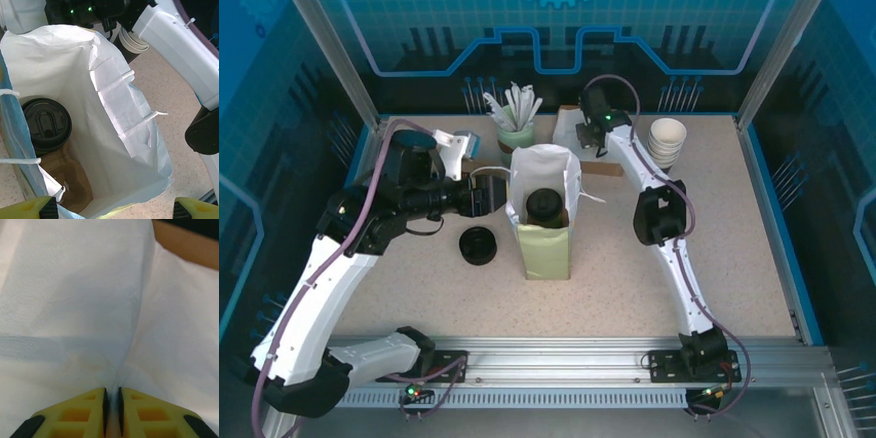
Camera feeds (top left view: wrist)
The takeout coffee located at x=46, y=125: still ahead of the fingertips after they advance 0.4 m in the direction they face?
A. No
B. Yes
A. No
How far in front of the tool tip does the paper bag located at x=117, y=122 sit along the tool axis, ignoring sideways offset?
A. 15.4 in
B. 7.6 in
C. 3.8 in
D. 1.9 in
B. 7.6 in
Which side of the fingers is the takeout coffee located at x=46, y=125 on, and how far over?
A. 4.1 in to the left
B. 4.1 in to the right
A. 4.1 in to the left
